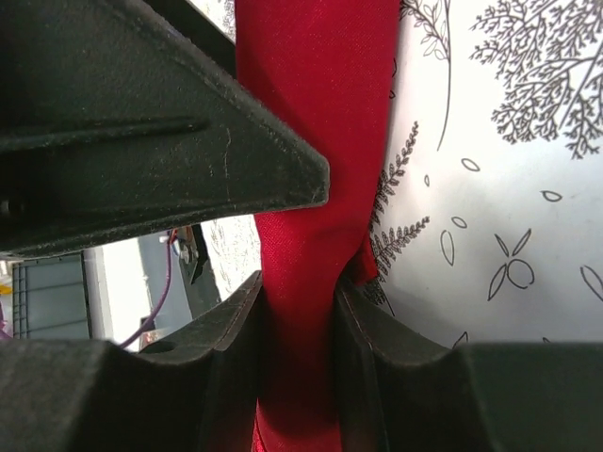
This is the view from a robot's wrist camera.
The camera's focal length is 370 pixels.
Tell me how far into the scene point (x=236, y=417) sits, measured from the camera. Reply in plain English. The depth is 80 millimeters.
What's the distance to point (x=482, y=122) from the camera position? Reply in plain English. Maybe 91 millimeters.
Could you check which is nearer to the camera, point (x=386, y=55) or point (x=182, y=349)? Reply in plain English. It's point (x=182, y=349).
From the viewpoint of this shot, is point (x=568, y=311) under 50 millimeters away? Reply YES or NO. NO
i need the depth for point (x=500, y=69)
Reply in plain English. 86 millimeters.
Can you tell how far point (x=122, y=213) is from the camera? Reply in plain English. Approximately 88 millimeters.
